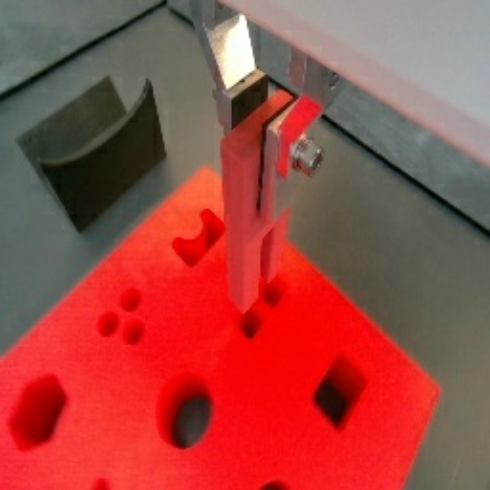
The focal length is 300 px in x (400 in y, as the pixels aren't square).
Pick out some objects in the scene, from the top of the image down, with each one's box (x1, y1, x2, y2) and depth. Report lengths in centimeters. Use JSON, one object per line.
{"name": "black curved block", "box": [19, 78, 165, 230], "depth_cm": 28.5}
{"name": "red board with holes", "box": [0, 168, 438, 490], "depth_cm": 20.2}

